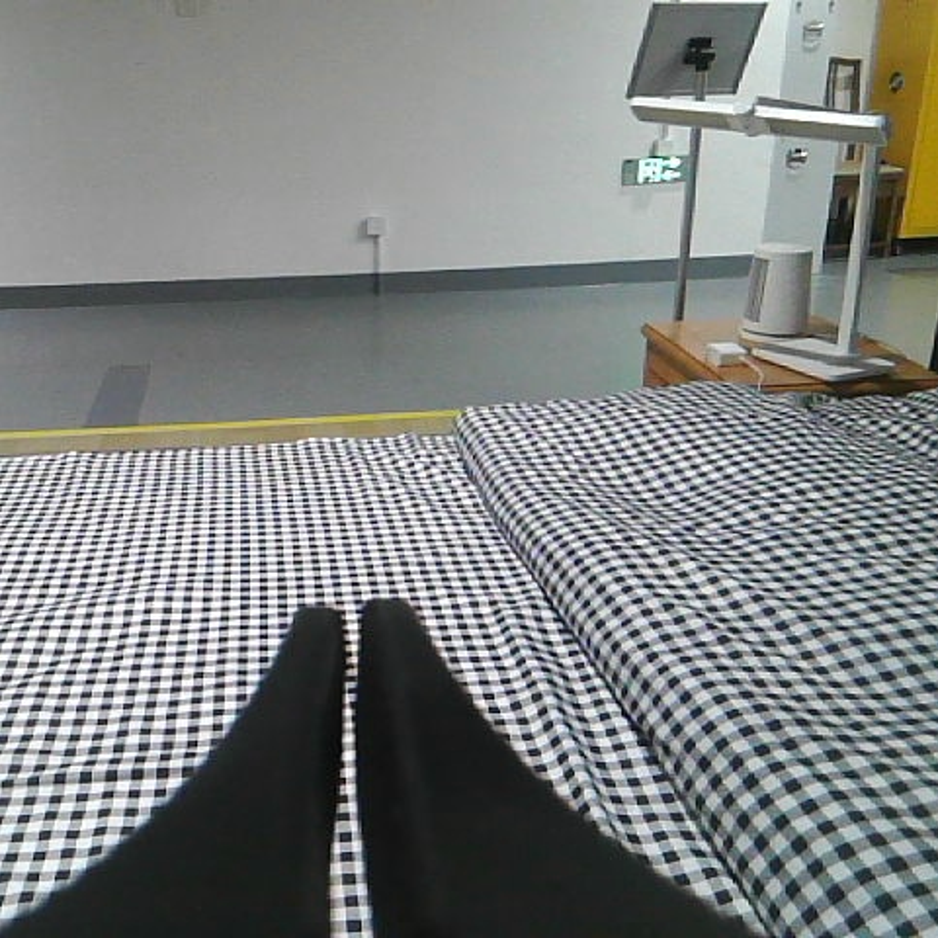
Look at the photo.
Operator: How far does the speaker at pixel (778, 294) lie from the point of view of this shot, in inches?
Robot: 75.6 in
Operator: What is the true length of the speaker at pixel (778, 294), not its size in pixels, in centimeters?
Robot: 17.8 cm
